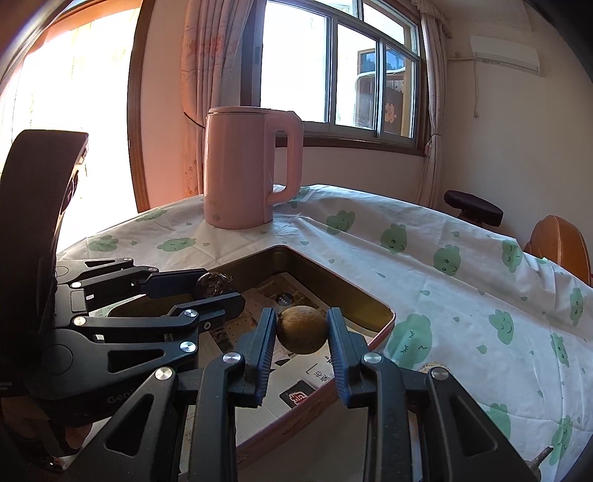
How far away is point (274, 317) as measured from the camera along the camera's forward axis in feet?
0.375

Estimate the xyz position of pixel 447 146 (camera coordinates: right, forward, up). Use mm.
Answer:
(1544, 1805, 1136)

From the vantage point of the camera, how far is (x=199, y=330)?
0.370 feet

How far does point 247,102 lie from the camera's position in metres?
0.912

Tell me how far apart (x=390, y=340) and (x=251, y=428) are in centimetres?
14.5

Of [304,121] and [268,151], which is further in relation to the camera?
[304,121]

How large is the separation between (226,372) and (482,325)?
0.278 meters

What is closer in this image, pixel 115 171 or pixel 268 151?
pixel 268 151

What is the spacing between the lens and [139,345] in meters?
0.073

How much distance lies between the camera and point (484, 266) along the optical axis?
25.8 centimetres

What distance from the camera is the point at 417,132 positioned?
1.755 m

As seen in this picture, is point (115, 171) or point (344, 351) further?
point (115, 171)

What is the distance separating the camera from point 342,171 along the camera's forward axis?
1440 millimetres

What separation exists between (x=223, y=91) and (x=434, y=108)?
189.4 cm

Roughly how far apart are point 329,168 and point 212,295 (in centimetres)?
137.3

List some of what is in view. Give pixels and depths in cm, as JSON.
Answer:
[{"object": "dark fruit", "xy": [213, 283], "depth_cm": 15.9}, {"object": "tan round fruit", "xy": [302, 329], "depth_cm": 10.6}, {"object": "tin", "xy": [377, 315], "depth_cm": 18.0}]

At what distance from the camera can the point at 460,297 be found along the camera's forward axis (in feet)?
0.785

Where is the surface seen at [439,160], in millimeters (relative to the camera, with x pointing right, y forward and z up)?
(1378, 1792, 937)
